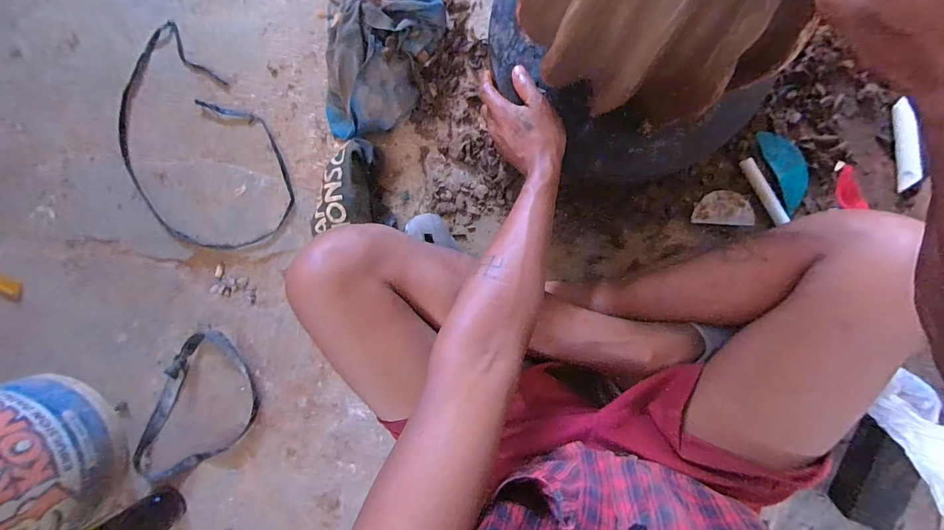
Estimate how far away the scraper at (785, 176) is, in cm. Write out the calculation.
Edges: (759, 132), (794, 213)
True size ≈ 12.3 cm
Size in the image = sqrt((794 - 759)^2 + (213 - 132)^2) = 88 px
Focal length ≈ 400 px
Depth = focal length * true size / size in the image = 400 * 12.3 / 88 = 55.9 cm
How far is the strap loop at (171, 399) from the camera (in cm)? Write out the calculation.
Edges: (213, 329), (154, 484)
True size ≈ 27.8 cm
Size in the image = sqrt((213 - 154)^2 + (484 - 329)^2) = 166 px
Depth = focal length * true size / size in the image = 400 * 27.8 / 166 = 67.0 cm
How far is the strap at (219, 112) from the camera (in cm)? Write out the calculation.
Edges: (131, 71), (278, 232)
True size ≈ 34.9 cm
Size in the image = sqrt((278 - 131)^2 + (232 - 71)^2) = 218 px
Depth = focal length * true size / size in the image = 400 * 34.9 / 218 = 64.0 cm
